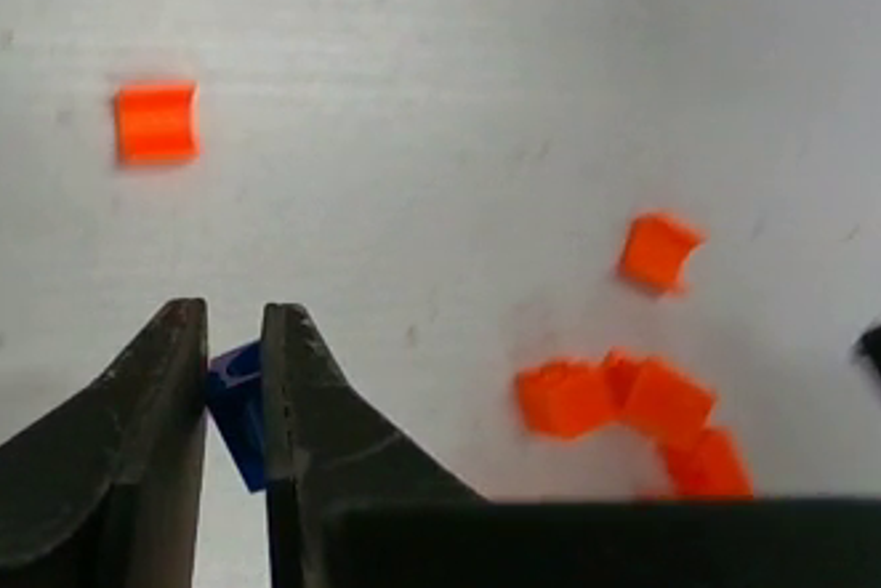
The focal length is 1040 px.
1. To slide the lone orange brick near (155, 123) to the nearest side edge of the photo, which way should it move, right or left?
Left
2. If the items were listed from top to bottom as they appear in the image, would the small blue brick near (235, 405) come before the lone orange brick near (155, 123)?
No
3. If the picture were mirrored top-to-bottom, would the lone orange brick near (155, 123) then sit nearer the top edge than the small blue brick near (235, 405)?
No
